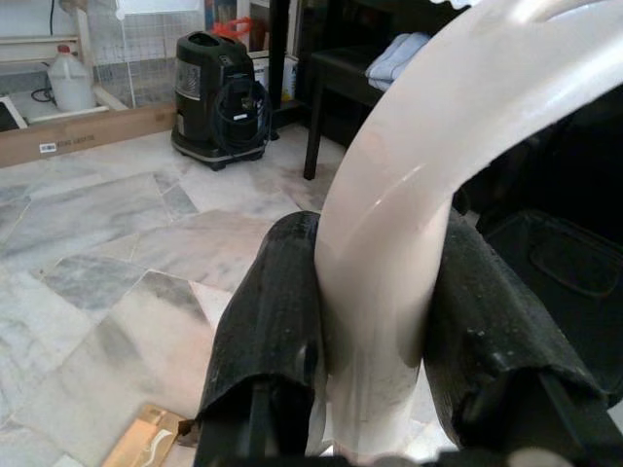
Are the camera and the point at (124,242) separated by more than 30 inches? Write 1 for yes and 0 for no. 1
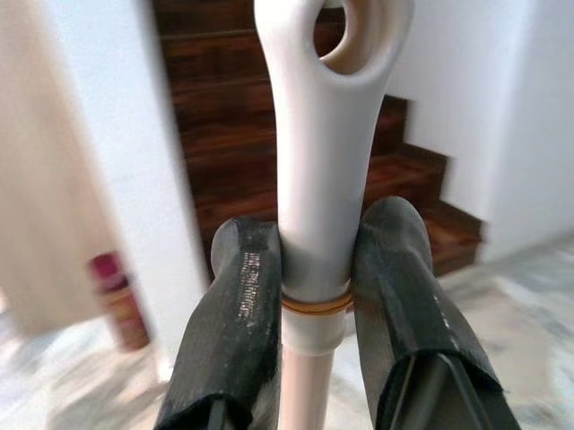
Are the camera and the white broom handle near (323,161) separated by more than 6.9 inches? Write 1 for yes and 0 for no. 0
